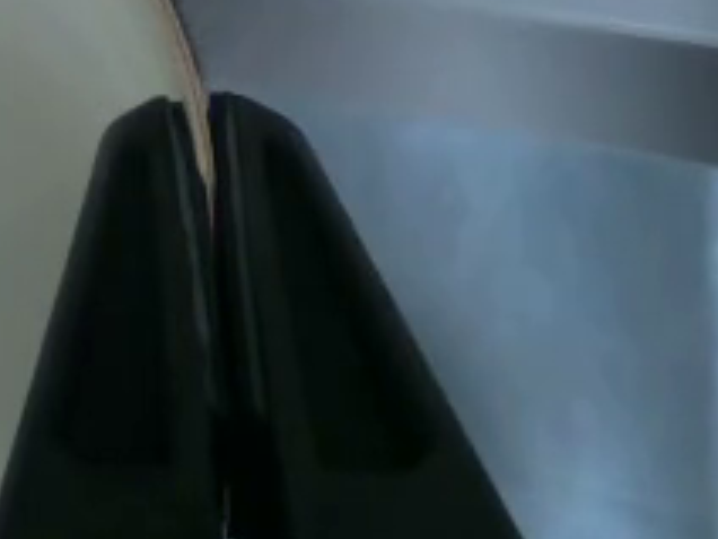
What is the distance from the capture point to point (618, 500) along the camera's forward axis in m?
0.900

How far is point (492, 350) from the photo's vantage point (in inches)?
36.06

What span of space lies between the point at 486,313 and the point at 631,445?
13.9 cm

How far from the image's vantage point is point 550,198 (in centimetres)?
91.6

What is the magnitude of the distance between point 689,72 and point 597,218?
15.5 centimetres

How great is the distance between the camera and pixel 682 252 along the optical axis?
0.897m

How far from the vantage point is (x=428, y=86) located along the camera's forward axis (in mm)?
808

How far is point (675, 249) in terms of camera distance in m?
0.898

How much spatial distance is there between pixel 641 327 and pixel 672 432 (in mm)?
78

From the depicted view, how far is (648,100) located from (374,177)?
0.765ft

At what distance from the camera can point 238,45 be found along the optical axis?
0.824 metres

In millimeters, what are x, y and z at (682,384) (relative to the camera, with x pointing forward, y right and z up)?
(894, 230, -81)

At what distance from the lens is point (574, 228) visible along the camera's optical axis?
91.1 centimetres

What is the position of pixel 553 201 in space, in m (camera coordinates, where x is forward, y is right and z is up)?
(0.915, 0.147, 0.055)

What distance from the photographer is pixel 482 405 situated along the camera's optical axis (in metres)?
0.915

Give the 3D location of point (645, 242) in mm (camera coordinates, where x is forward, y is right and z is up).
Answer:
(903, 210, 23)
